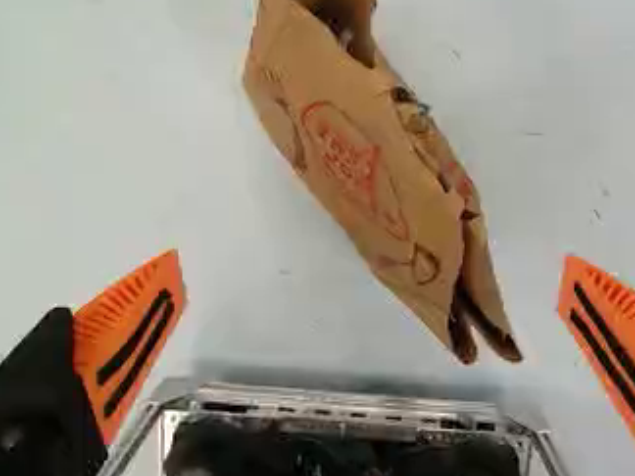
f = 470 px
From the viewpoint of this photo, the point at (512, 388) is 754 mm away.
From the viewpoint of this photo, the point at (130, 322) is 156 mm away.
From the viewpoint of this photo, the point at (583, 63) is 594 mm away.
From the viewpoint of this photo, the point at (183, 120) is 687 mm away.
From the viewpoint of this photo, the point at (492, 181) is 659 mm away.
